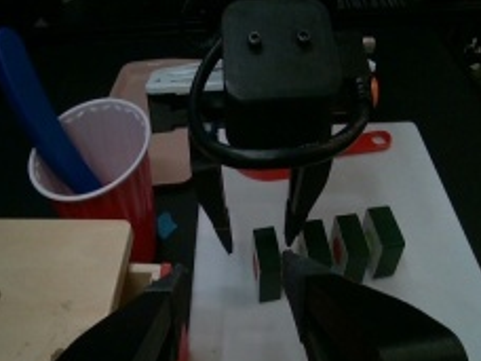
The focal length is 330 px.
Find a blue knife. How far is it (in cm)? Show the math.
Position in the image: (22, 83)
Opposite edges: (22, 123), (51, 107)
Span in pixels = √((51 - 22)² + (123 - 107)²) = 33 px
True span ≈ 2.4 cm
Depth = focal length × true span / span in pixels = 330 × 2.4 / 33 = 24.0 cm
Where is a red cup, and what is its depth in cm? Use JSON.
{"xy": [89, 157], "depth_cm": 30.5}
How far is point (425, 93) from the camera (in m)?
0.43
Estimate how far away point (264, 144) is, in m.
0.17
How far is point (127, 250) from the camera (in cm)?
20.2
